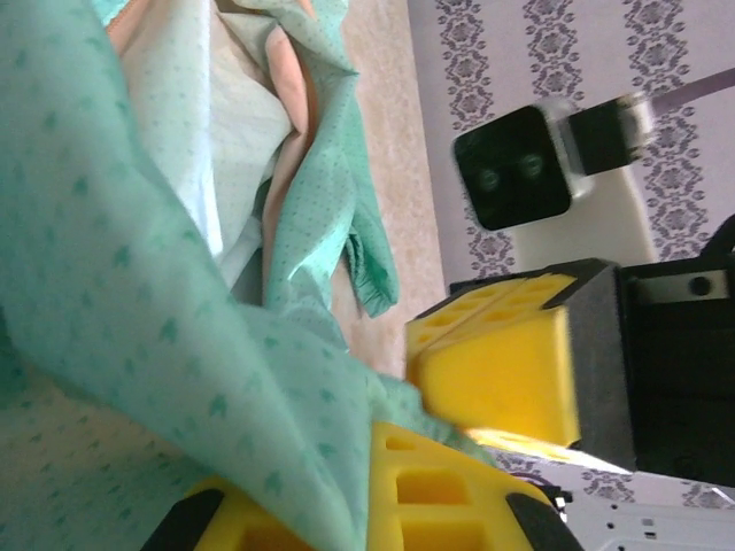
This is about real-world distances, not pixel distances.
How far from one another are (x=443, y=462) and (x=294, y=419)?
0.028 metres

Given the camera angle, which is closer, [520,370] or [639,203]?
[520,370]

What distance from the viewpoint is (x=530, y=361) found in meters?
0.108

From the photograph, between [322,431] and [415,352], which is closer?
[322,431]

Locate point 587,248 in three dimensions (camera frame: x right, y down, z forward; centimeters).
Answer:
(8.6, -1.2, 17.1)

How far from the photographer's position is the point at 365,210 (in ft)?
1.261

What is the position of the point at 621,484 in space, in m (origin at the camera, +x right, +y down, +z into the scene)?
(0.412, 0.323, 0.702)

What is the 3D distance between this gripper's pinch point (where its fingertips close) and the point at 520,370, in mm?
42

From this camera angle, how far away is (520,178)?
0.165 m

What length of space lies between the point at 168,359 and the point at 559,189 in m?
0.145

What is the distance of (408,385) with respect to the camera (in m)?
0.107

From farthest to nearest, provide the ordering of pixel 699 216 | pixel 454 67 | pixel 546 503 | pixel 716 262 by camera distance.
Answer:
pixel 454 67 > pixel 699 216 > pixel 716 262 > pixel 546 503

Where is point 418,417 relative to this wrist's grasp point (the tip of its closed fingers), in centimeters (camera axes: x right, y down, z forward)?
(1.3, -0.2, 1.2)

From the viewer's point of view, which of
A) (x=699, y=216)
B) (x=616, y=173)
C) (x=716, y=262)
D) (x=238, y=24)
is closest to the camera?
(x=716, y=262)

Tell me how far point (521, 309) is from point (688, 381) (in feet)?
0.202

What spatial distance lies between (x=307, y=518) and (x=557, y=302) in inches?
3.28

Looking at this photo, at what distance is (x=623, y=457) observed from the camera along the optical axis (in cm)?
12.2

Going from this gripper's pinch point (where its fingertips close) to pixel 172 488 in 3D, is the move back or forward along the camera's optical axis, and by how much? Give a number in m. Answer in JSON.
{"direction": "back", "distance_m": 0.025}

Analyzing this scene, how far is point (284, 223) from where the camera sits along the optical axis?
243 millimetres

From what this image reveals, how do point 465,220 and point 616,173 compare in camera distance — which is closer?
point 616,173

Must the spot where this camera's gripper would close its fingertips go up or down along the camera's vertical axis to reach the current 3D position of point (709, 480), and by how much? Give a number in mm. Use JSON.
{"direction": "down", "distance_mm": 22}

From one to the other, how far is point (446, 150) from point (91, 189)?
75.6cm

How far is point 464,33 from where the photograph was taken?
0.741 metres

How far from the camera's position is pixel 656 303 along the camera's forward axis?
146 mm

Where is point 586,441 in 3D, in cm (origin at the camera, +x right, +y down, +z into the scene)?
(5.5, 3.9, 10.8)

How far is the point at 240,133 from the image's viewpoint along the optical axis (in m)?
0.226
